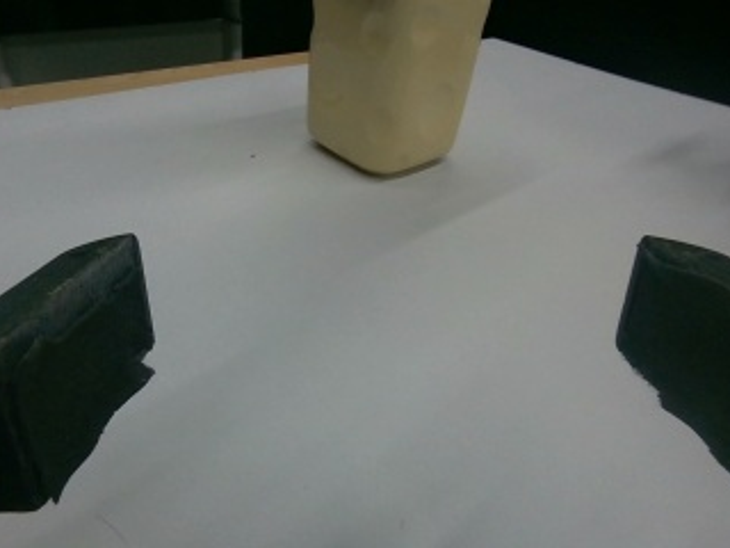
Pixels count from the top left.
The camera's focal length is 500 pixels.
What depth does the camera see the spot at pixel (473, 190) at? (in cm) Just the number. 31.9
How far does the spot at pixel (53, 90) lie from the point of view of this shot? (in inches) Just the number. 15.6
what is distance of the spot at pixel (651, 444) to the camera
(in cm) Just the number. 17.8
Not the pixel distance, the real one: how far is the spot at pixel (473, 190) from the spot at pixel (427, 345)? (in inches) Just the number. 5.9
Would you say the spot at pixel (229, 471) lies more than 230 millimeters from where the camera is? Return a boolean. False
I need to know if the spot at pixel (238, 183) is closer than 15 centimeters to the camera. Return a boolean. False
